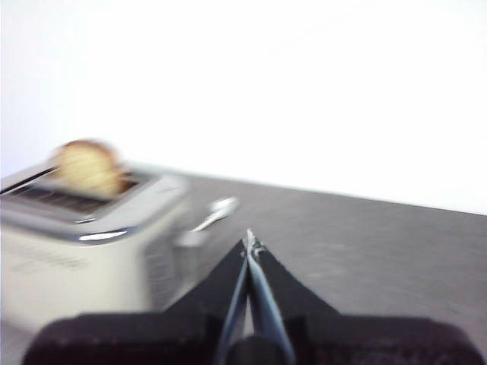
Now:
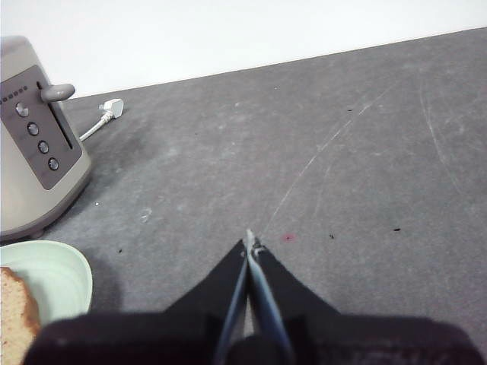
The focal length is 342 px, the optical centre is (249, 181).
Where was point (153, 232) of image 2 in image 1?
out of view
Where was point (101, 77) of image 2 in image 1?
[218, 165]
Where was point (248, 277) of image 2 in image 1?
on the gripper
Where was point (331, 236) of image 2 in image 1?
out of view
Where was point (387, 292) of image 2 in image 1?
out of view
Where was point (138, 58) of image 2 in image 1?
[254, 160]
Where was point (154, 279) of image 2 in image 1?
out of view
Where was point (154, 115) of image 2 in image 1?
[254, 229]
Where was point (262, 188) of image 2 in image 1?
out of view
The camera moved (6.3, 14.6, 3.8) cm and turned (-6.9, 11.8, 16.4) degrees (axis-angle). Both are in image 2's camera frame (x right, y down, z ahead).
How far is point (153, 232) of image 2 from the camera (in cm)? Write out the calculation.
In image 1: out of view, so can't triangulate
Estimated depth ~ 34.4 cm
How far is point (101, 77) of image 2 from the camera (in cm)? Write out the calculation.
In image 1: (218, 165)
Lens distortion: small
Without the rotation = (218, 165) rotated by (6.9, -11.8, -16.4) degrees = (135, 143)
Parallax in y = 143 - 77 = 66 px
Pixels from centre = 143 - 181 = -38 px
Depth = (focal length * move down - pixels from centre * move ahead) / parallax = (342 * 14.6 - (-38) * 3.8) / 66 = (4993.2 - (-144.4)) / 66 = 5137.6 / 66 = 77.8 cm
